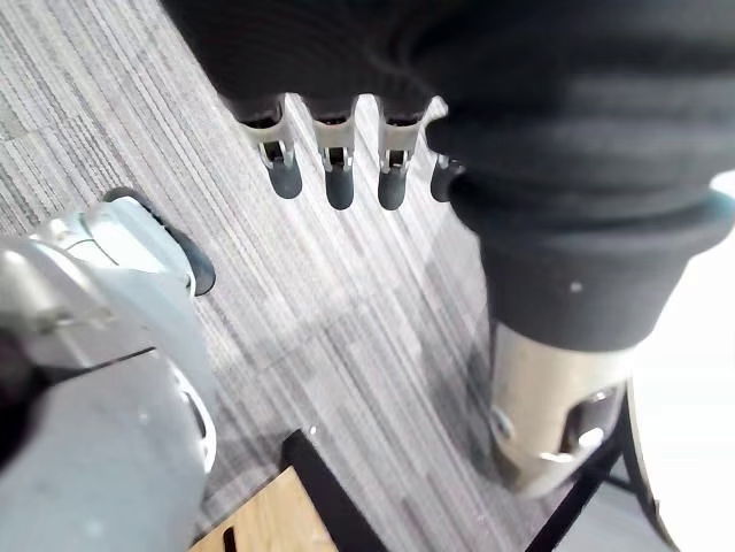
| estimated depth of the spot at pixel (230, 168) (m) | 0.586 |
| camera-to-spot at pixel (208, 66) distance (m) | 0.077 |
| the spot at pixel (412, 311) depth from viewpoint (m) | 0.763 |
| measured depth of the spot at pixel (32, 136) (m) | 0.492 |
| distance camera to the spot at pixel (322, 314) (m) | 0.675 |
| farthest of the spot at pixel (589, 385) and the spot at pixel (140, 306) | spot at pixel (140, 306) |
| Euclidean distance the spot at pixel (230, 168) to the spot at pixel (589, 385) (m) | 0.631 |
| dist the spot at pixel (412, 311) to the spot at pixel (140, 306) (m) | 0.612 |
